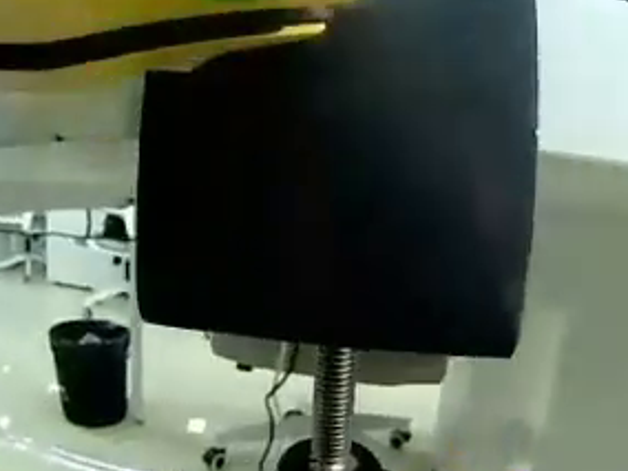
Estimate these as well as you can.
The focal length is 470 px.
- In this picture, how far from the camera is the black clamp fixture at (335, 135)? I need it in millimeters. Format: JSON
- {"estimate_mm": 53}
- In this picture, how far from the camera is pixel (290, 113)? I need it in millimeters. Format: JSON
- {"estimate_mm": 54}
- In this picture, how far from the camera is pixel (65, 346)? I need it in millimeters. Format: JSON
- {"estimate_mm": 1218}
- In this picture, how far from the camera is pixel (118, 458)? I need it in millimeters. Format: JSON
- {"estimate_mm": 1086}
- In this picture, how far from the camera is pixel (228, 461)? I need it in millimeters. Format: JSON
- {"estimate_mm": 1147}
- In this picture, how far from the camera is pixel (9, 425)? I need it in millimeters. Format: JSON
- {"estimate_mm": 1129}
